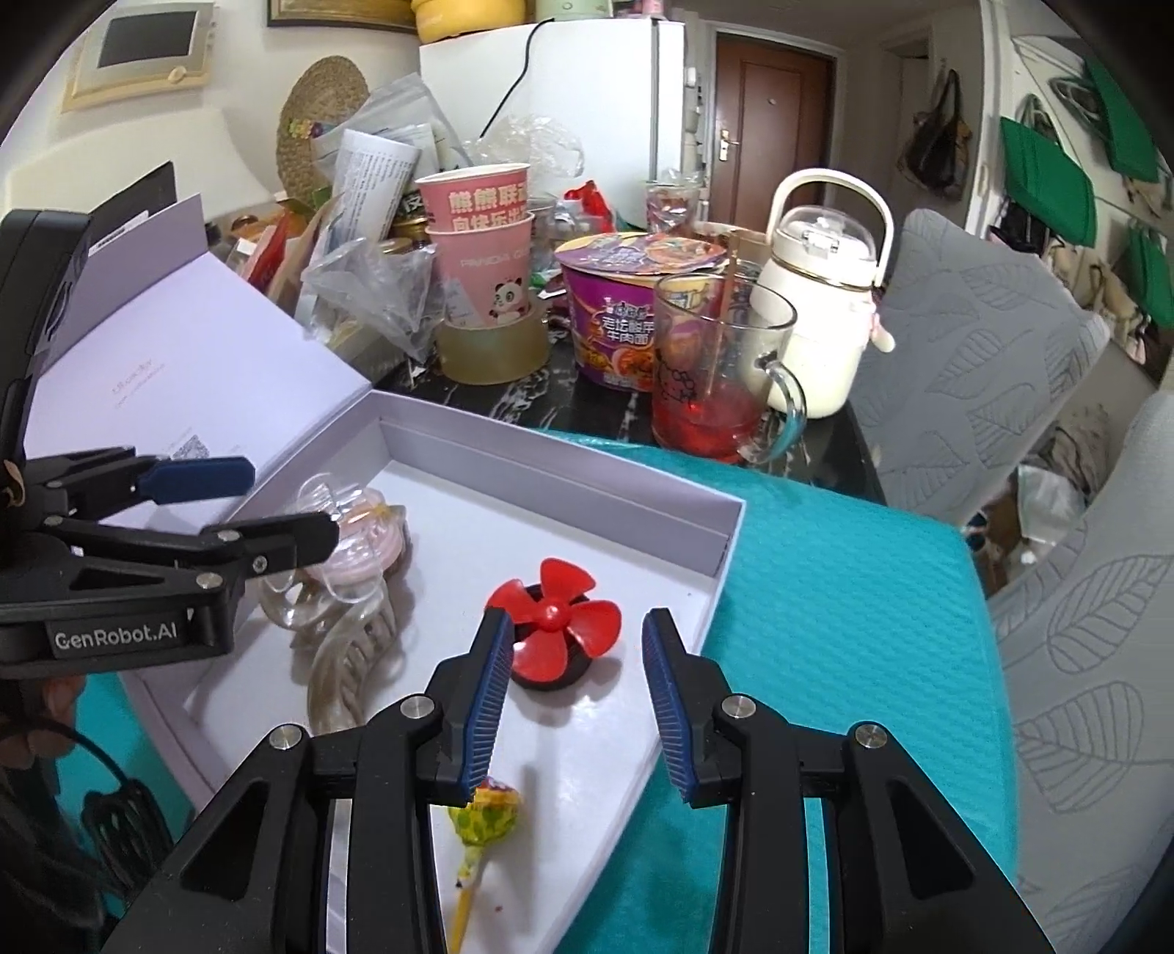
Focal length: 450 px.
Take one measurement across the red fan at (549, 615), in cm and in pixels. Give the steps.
Physical size ~ 4.3 cm
Endpoints: (531, 585), (584, 673)
Apparent size = sqrt((584 - 531)**2 + (673 - 585)**2) = 103 px
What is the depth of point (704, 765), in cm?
6.7
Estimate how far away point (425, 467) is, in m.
0.27
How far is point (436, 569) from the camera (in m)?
0.22
